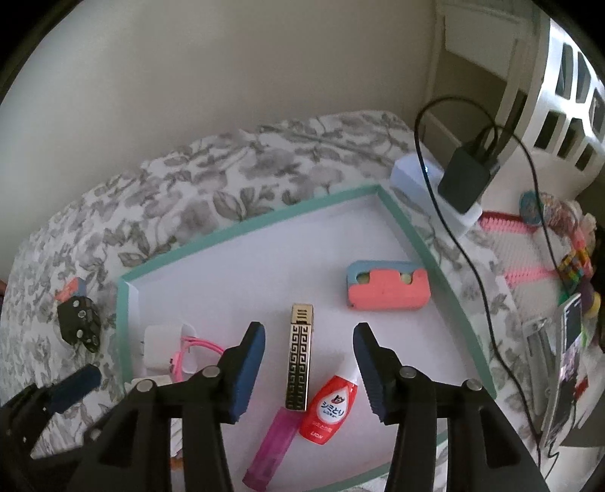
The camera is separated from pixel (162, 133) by 0.341 m.
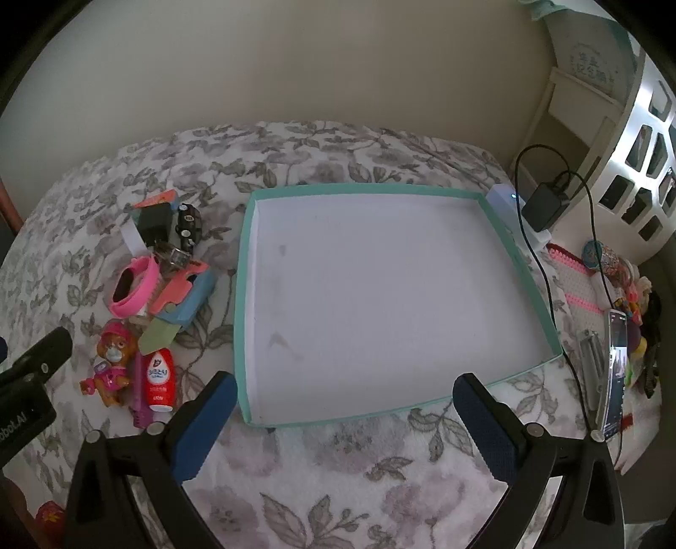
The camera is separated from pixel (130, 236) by 0.205 m.
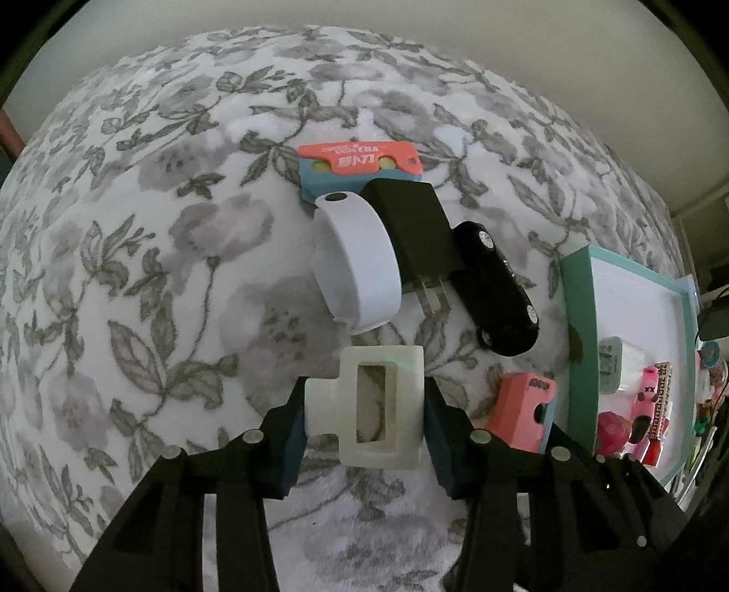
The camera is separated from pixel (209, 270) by 0.136 m.
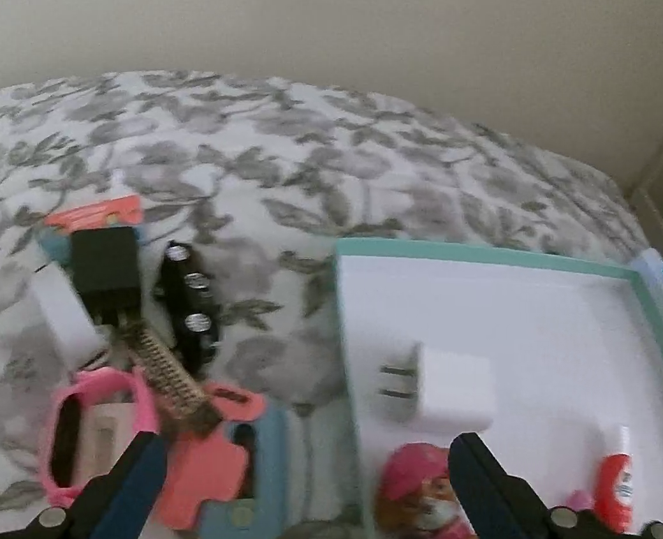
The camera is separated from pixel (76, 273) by 0.171 m.
